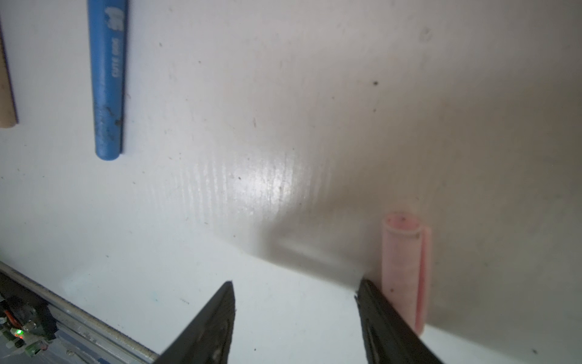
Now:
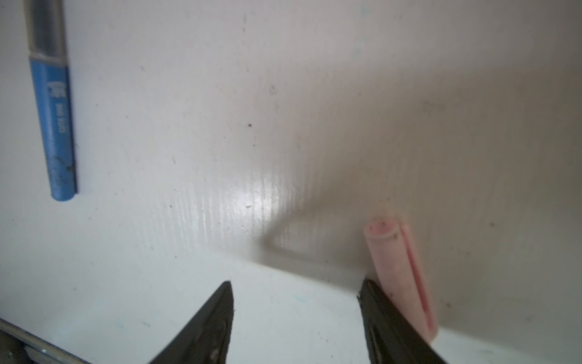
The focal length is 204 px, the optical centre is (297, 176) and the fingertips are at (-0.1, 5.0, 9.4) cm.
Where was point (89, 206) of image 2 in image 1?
[134, 169]
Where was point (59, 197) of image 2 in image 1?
[104, 155]
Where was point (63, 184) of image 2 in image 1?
[110, 140]
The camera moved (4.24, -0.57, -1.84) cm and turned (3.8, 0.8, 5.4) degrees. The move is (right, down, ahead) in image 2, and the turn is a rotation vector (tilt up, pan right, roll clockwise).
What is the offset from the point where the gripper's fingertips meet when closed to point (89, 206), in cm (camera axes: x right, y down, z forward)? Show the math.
Same point in image 1: (134, 169)
Lens distortion: small
Without the rotation = (134, 169) rotated by (-3.8, -0.8, -5.4) degrees = (130, 198)
Disparity in x = 130 - 89 = 41 px
Pixels from centre = 130 - 297 = -167 px
Depth = (focal length × move right - pixels from centre × move ahead) / disparity = (204 × 4.24 - (-167) × (-1.84)) / 41 = (864.96 - 307.28) / 41 = 557.68 / 41 = 13.6 cm
Right of the camera = (x - centre x) × depth / focal length = (89 - 297) × 13.6 / 204 = -13.9 cm
Down from the camera = (y - centre y) × depth / focal length = (206 - 176) × 13.6 / 204 = 2.0 cm
From the fingertips = (right, down, depth) - fingertips = (-13.9, 2.0, 13.6) - (-0.1, 5.0, 9.4) = (-13.8, -3.0, 4.2) cm
Between the fingers? no
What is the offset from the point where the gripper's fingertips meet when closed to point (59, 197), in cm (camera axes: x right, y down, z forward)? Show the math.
Same point in image 1: (104, 155)
Lens distortion: small
Without the rotation = (104, 155) rotated by (-3.8, -0.8, -5.4) degrees = (98, 187)
Disparity in x = 98 - 59 = 39 px
Pixels from centre = 98 - 297 = -199 px
Depth = (focal length × move right - pixels from centre × move ahead) / disparity = (204 × 4.24 - (-199) × (-1.84)) / 39 = (864.96 - 366.16) / 39 = 498.8 / 39 = 12.8 cm
Right of the camera = (x - centre x) × depth / focal length = (59 - 297) × 12.8 / 204 = -14.9 cm
Down from the camera = (y - centre y) × depth / focal length = (197 - 176) × 12.8 / 204 = 1.3 cm
From the fingertips = (right, down, depth) - fingertips = (-14.9, 1.3, 12.8) - (-0.1, 5.0, 9.4) = (-14.8, -3.7, 3.4) cm
Between the fingers? no
